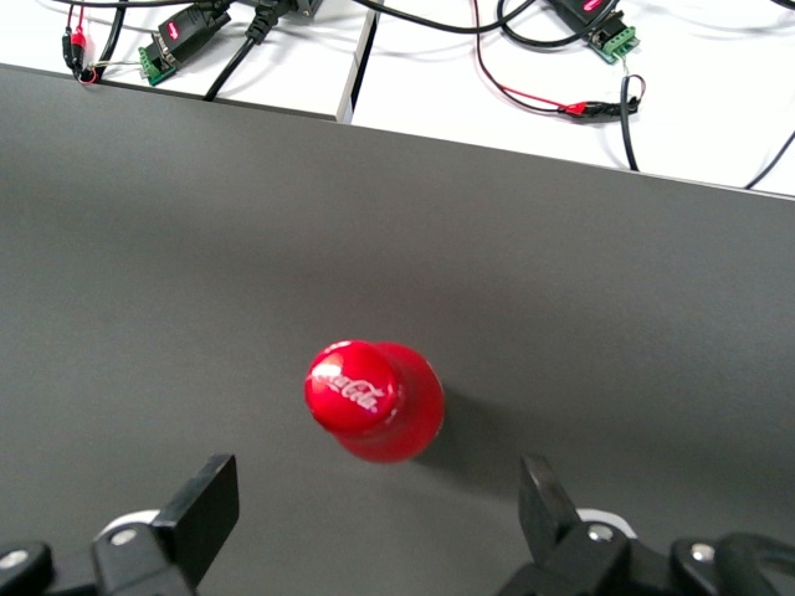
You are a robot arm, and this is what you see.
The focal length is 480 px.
In the gripper frame, the vertical correction needed to align with the bottle located at (372, 400) is 26 mm up.
